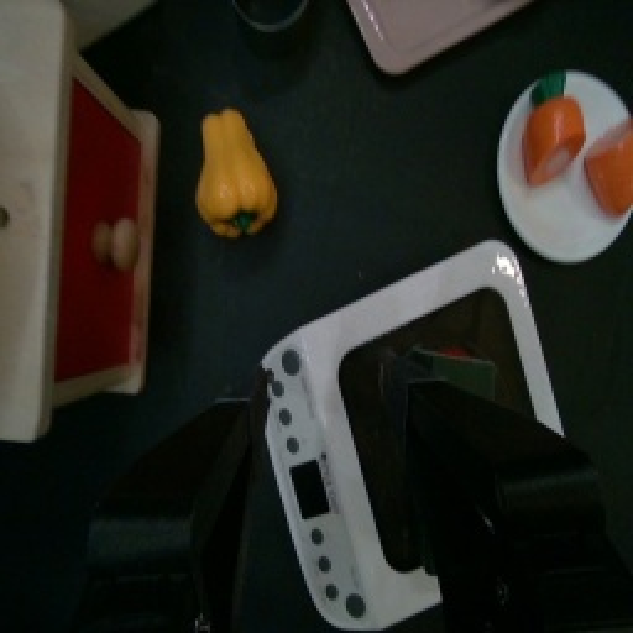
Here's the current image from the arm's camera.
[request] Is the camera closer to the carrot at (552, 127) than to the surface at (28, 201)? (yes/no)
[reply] no
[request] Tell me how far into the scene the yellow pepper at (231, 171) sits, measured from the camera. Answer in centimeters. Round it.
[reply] 24 centimeters
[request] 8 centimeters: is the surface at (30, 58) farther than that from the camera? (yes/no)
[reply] yes
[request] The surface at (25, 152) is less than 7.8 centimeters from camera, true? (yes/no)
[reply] no
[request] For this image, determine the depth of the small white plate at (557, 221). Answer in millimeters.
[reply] 271 millimeters
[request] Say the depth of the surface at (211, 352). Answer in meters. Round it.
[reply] 0.28 meters
